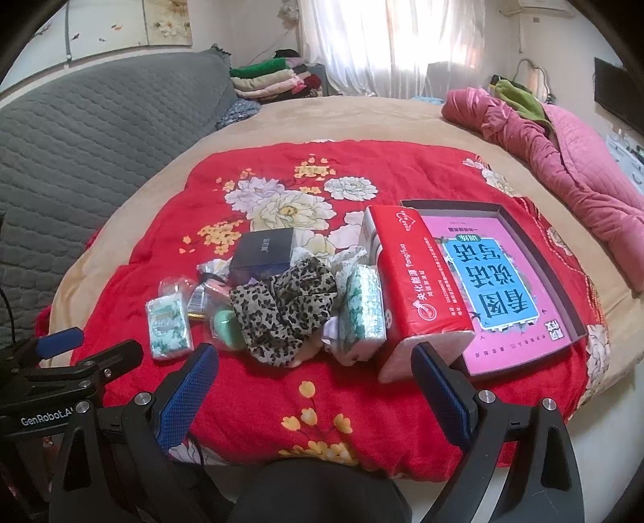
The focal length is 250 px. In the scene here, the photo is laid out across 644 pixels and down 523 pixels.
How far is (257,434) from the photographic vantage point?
196 millimetres

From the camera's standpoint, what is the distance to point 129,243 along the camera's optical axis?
1.430 feet

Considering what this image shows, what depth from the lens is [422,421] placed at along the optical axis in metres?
0.192

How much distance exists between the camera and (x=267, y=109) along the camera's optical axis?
130.8 cm

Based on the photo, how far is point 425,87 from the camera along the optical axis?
6.705ft

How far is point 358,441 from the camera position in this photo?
0.181 m

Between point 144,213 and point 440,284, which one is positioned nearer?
point 440,284

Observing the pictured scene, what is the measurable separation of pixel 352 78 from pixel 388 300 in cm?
277.7

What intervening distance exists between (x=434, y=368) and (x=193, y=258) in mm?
387

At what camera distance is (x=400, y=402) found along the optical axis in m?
0.206

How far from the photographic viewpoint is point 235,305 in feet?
0.762

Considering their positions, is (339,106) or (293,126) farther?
(339,106)

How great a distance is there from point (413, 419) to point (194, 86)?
1.567m

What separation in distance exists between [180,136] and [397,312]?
3.854 feet

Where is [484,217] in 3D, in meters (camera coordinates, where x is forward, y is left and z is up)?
(0.389, -0.321, 0.111)

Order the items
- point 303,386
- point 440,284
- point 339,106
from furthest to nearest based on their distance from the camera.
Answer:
point 339,106, point 303,386, point 440,284

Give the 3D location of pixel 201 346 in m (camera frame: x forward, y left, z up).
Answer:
(0.103, 0.053, -0.033)

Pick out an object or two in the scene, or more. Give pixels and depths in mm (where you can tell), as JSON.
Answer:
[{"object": "pink book", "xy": [495, 282], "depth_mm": 288}, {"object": "pink quilt", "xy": [564, 149]}, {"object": "red tissue packet", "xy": [419, 290], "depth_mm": 195}, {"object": "leopard-print cloth", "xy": [284, 306], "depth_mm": 233}, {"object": "grey quilted headboard", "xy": [81, 133]}, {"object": "dark box", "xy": [264, 252], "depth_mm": 288}]
